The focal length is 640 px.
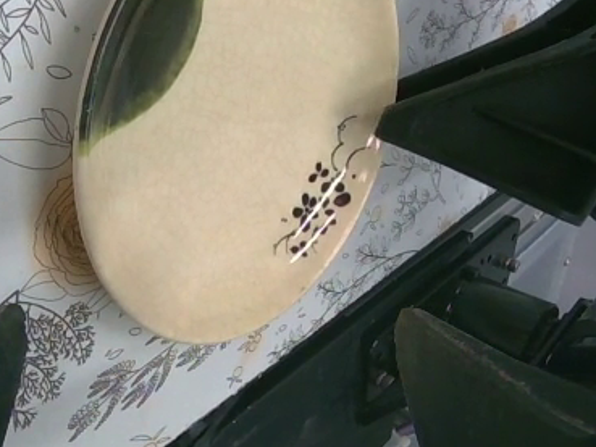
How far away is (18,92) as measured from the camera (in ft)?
0.504

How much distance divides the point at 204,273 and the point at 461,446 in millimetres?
129

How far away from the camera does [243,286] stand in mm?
237

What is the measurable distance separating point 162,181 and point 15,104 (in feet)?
0.186

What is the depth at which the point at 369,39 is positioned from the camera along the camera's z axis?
9.80 inches

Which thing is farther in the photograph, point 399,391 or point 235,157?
point 399,391

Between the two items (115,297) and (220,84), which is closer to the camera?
(115,297)

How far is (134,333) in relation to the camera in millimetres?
214

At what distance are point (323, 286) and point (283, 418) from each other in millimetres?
73

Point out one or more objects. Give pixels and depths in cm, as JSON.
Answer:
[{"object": "dark sprig", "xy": [317, 199], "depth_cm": 26.3}]

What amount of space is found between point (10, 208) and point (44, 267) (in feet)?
0.072

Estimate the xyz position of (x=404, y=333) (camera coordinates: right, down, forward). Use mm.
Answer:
(24, 25, 149)

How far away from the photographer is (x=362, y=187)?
0.894 feet

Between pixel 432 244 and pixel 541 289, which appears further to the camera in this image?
pixel 541 289

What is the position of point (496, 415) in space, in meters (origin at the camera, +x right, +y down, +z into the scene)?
(0.030, 0.030, 0.101)

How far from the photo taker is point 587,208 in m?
0.243

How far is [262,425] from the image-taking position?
1.011 feet

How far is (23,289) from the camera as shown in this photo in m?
0.171
